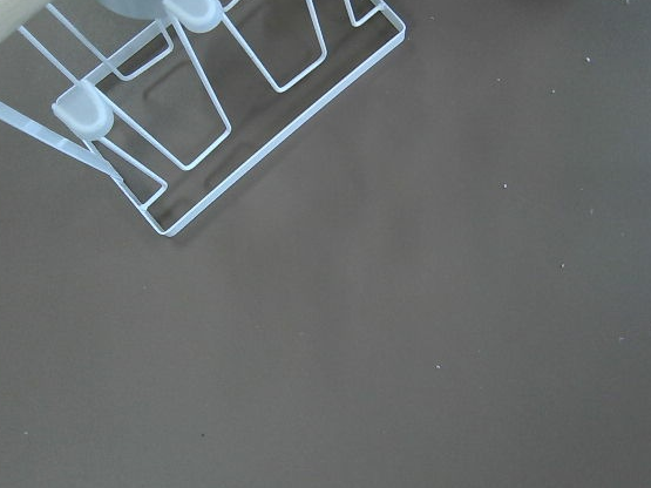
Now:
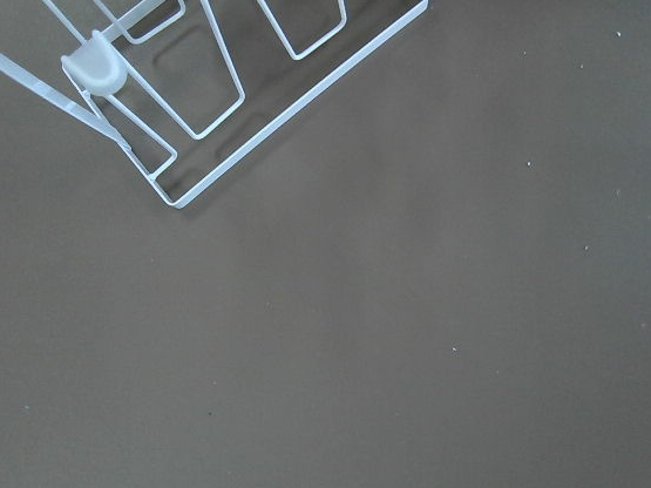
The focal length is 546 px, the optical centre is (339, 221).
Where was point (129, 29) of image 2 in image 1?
[119, 67]
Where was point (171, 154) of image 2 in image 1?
[161, 185]
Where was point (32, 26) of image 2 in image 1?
[27, 65]
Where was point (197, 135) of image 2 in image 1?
[186, 166]
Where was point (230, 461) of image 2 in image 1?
[223, 482]
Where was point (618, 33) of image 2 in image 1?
[588, 59]
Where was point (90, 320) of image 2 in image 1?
[86, 347]
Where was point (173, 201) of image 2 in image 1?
[164, 230]
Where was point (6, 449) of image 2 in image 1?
[6, 475]
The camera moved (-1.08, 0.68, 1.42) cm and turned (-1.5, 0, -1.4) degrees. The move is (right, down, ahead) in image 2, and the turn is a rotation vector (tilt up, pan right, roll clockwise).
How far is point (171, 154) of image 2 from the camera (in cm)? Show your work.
Same point in image 1: (161, 185)
Lens distortion: small
Without the rotation = (161, 185) rotated by (1.5, 0, 1.4) degrees = (162, 166)
Disparity in y = 166 − 154 = 12 px
Pixels from centre = 166 − 221 = -55 px
Depth = (focal length × move down − pixels from centre × move ahead) ÷ disparity = (546 × 0.68 − (-55) × 1.42) ÷ 12 = (371.28 − (-78.1)) ÷ 12 = 449.38 ÷ 12 = 37.4 cm
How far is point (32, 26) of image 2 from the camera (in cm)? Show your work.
Same point in image 1: (27, 65)
Lens distortion: small
Without the rotation = (27, 65) rotated by (1.5, 0, 1.4) degrees = (29, 42)
Disparity in y = 42 − 26 = 16 px
Pixels from centre = 42 − 221 = -179 px
Depth = (focal length × move down − pixels from centre × move ahead) ÷ disparity = (546 × 0.68 − (-179) × 1.42) ÷ 16 = (371.28 − (-254.18)) ÷ 16 = 625.46 ÷ 16 = 39.1 cm
